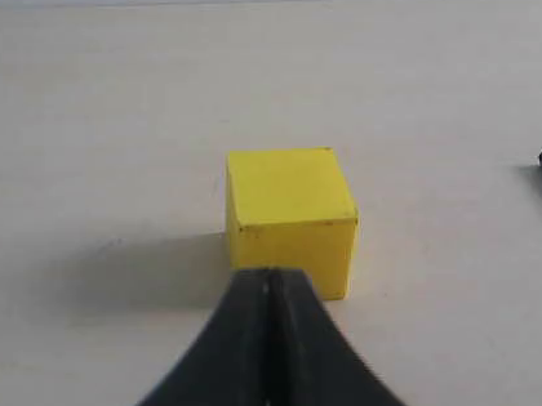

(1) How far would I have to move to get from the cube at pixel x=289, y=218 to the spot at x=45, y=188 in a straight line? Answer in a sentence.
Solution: As the crow flies, the cube at pixel x=289, y=218 to the spot at x=45, y=188 is 19.0 centimetres.
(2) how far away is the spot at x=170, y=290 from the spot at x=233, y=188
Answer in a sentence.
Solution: Taking depth into account, the spot at x=233, y=188 and the spot at x=170, y=290 are 7.0 centimetres apart.
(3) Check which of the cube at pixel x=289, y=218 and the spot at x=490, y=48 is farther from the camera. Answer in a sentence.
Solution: Comparing the spot at x=490, y=48 and the cube at pixel x=289, y=218, the more distant object is the spot at x=490, y=48.
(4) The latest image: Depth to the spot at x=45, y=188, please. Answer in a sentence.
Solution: Along the camera's viewing axis, the spot at x=45, y=188 is 41.7 centimetres out.
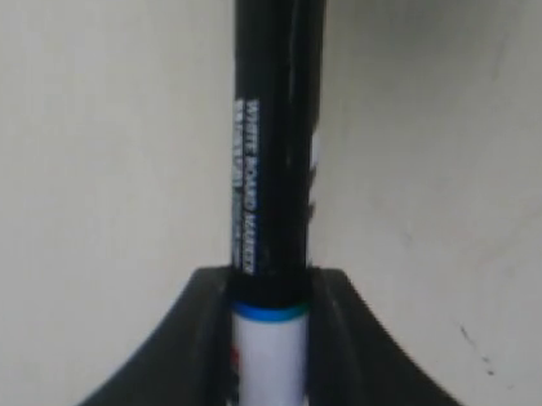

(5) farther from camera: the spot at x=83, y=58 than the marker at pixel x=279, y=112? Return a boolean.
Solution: True
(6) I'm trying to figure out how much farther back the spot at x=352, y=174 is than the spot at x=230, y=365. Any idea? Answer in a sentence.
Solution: With the spot at x=230, y=365 set to zero depth, the spot at x=352, y=174 sits at 4.5 centimetres.
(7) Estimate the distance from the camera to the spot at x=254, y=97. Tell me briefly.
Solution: The depth of the spot at x=254, y=97 is 9.3 centimetres.
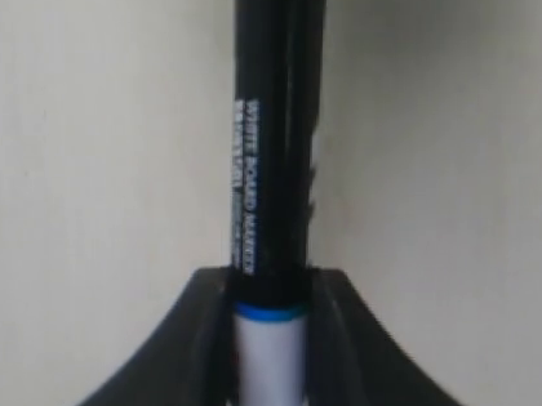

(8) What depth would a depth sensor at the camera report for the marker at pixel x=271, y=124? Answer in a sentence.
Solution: The distance from the camera to the marker at pixel x=271, y=124 is 9.3 centimetres.
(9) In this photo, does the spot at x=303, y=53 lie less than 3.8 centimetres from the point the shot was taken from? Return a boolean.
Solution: False
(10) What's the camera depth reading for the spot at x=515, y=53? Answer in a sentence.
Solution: The distance between the lens and the spot at x=515, y=53 is 11.3 centimetres.
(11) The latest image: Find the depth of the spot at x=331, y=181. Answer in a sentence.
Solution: Measured from the camera, the spot at x=331, y=181 is 13.8 centimetres away.
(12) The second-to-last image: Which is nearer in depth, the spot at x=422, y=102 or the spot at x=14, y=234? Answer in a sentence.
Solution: Weighing the spot at x=422, y=102 against the spot at x=14, y=234 for camera distance, the nearer is the spot at x=422, y=102.
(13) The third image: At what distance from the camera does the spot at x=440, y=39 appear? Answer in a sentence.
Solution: Looking through the camera, the spot at x=440, y=39 is about 11.6 centimetres away.
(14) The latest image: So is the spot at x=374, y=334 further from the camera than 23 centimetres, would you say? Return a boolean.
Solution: False
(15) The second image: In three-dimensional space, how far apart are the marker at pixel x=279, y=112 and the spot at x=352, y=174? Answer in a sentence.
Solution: From the marker at pixel x=279, y=112 to the spot at x=352, y=174 it is 6.2 centimetres.
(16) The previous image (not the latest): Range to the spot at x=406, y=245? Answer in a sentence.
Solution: The camera sees the spot at x=406, y=245 at a depth of 15.8 centimetres.
